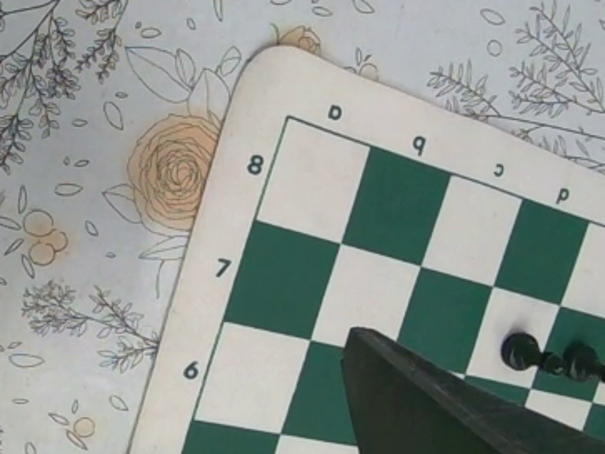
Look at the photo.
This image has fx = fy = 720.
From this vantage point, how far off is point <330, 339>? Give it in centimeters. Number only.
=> 27.3
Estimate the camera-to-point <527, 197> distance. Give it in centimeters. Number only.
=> 30.7
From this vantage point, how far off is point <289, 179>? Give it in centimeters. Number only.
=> 25.5
